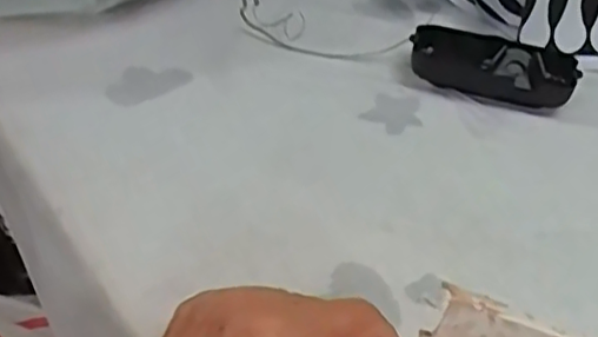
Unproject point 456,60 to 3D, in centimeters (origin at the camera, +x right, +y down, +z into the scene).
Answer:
(11.1, -7.6, 50.6)

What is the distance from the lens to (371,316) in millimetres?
288

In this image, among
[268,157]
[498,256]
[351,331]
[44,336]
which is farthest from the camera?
[44,336]

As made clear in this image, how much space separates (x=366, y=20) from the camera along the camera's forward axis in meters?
0.567

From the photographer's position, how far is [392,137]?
45.3 cm

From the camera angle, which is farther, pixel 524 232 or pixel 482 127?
pixel 482 127

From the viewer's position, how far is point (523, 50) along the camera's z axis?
50.5cm

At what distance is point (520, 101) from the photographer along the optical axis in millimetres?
482

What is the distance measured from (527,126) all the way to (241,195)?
19.4cm

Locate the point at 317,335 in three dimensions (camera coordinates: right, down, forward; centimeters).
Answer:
(0.7, 6.2, 27.1)

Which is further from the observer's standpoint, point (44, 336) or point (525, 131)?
point (44, 336)

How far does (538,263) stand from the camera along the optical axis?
0.375 m

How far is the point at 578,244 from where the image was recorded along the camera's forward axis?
387 millimetres

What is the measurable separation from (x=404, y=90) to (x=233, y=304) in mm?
251

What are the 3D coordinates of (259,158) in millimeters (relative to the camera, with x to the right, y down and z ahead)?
(-24, -6, 437)

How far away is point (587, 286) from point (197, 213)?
210 millimetres

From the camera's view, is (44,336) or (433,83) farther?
(44,336)

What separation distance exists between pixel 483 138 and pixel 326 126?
0.100m

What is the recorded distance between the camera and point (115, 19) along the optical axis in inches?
20.73

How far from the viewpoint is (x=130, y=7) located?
533 millimetres

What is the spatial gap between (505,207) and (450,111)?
0.309ft

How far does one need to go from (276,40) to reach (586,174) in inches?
9.14

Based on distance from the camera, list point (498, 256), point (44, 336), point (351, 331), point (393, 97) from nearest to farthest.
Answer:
point (351, 331), point (498, 256), point (393, 97), point (44, 336)
